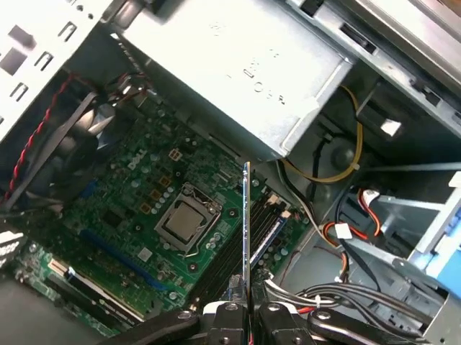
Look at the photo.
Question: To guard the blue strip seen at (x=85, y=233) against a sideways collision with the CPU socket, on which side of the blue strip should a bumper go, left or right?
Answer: right

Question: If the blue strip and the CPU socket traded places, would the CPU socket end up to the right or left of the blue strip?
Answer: left

